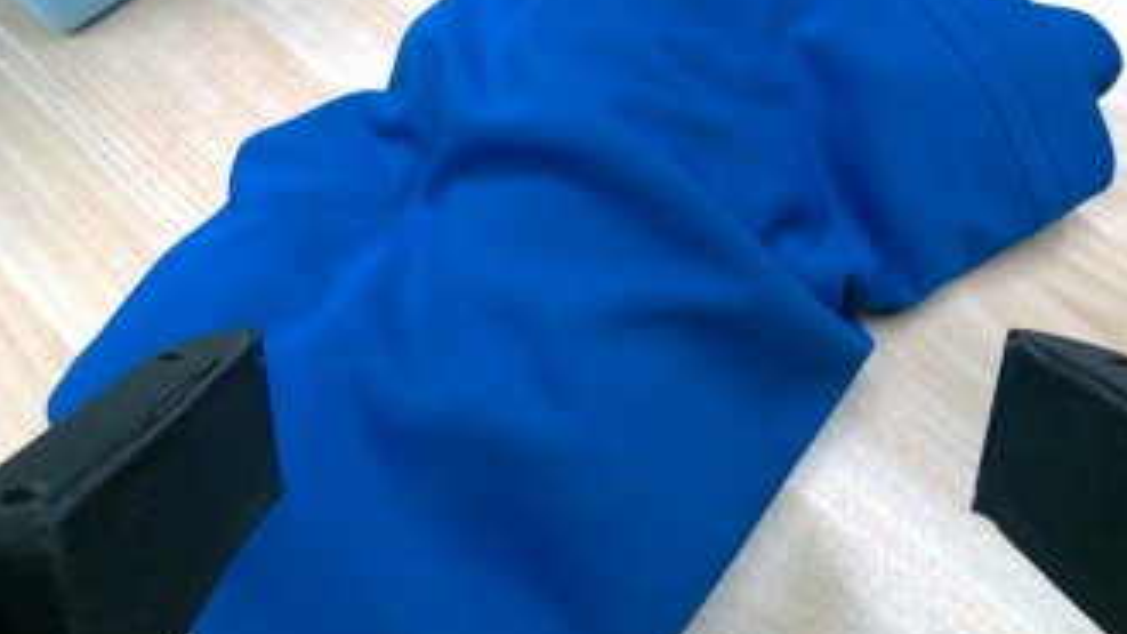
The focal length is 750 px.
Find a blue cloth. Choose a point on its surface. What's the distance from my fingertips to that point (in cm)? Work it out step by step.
Where the fingertips would meet: pixel (612, 345), depth ≈ 11.2 cm
Blue cloth: pixel (601, 303), depth ≈ 12.0 cm
Ahead = object depth - fingertip depth = 12.0 - 11.2 = 0.8 cm
Right of the fingertips ≈ -0.1 cm
Down from the fingertips ≈ -0.6 cm
Total distance = √(ahead² + right² + down²) = √(0.8² + (-0.1)² + (-0.6)²) = 1.0 cm
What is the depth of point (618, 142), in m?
0.126
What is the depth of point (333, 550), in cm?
11.7
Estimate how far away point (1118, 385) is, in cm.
7.1
